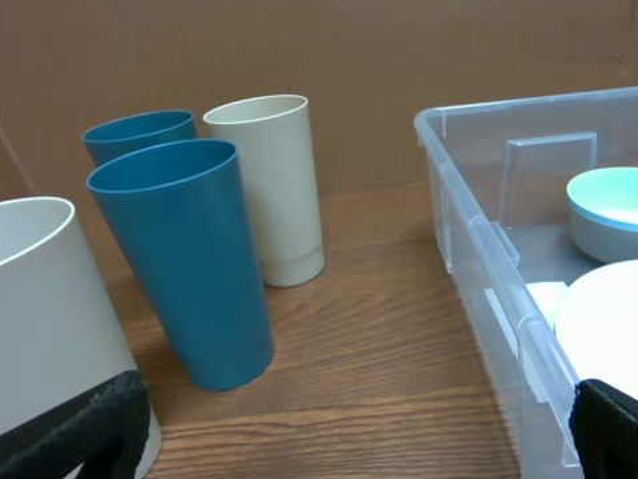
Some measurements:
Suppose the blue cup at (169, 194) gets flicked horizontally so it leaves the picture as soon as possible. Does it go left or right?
Left.

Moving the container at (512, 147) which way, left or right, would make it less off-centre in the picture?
Left.

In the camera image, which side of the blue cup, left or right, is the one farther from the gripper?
Left.

